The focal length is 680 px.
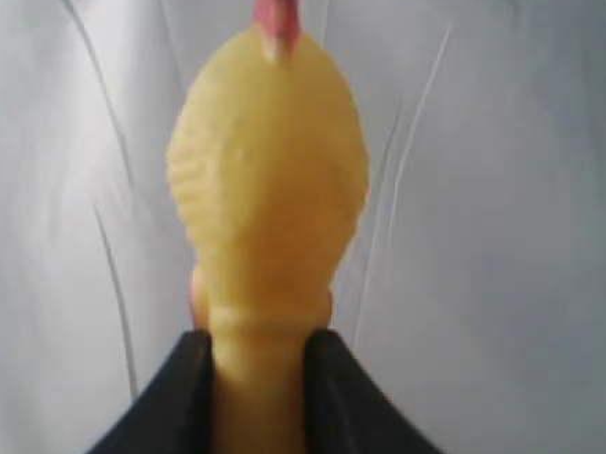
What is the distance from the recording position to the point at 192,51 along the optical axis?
1.649ft

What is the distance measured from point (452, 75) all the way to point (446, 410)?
0.724 feet

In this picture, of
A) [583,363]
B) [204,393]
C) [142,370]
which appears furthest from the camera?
[142,370]

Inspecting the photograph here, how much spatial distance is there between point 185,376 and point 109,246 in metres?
0.437

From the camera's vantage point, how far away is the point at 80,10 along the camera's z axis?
0.528 m

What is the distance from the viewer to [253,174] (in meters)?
0.102

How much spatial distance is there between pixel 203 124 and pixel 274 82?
0.013 meters

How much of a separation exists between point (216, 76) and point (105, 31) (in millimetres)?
454

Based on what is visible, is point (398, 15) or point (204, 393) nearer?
point (204, 393)

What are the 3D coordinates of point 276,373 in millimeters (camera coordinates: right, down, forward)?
(-4, 22, 103)

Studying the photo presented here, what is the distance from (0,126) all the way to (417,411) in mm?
390

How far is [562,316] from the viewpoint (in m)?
0.442

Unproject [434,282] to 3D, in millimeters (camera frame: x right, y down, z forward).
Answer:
(86, 36, 460)

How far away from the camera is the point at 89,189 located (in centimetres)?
52.0

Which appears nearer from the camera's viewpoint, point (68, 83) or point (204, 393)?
point (204, 393)

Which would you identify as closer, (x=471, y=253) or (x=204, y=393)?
(x=204, y=393)

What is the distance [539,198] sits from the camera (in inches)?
17.58

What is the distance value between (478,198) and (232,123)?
372 mm

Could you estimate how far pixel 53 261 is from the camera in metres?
0.527

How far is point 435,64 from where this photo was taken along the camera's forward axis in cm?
46.2

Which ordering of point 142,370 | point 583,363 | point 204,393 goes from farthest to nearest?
point 142,370 → point 583,363 → point 204,393

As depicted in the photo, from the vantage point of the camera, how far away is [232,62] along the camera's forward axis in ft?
0.356

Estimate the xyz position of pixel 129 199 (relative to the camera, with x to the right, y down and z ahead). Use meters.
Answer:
(-0.133, -0.021, 0.511)
